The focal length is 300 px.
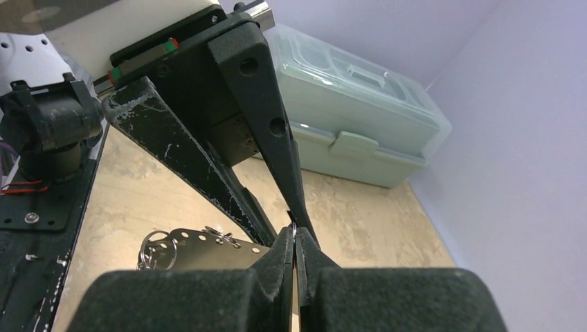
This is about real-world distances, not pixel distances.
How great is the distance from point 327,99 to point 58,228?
0.438 metres

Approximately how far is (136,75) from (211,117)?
0.117 ft

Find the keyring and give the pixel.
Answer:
[227, 238]

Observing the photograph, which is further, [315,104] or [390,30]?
[390,30]

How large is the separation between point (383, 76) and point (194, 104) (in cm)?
59.5

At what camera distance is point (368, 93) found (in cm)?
55.8

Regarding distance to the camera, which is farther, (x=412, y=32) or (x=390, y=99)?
(x=412, y=32)

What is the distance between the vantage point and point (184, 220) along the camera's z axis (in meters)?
0.462

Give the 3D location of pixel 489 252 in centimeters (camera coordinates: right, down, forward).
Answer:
(40.9, 17.8, 64.1)

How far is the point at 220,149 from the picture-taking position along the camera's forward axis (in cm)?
15.1

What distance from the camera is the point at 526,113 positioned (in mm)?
617

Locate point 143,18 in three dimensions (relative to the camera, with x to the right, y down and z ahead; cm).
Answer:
(-5.8, -5.7, 11.1)

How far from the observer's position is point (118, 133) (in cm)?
51.7

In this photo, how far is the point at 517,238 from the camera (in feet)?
1.962

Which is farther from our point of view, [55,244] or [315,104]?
[315,104]

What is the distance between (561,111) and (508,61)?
16.8 centimetres

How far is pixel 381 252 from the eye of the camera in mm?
596

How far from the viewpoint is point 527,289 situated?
0.571 metres
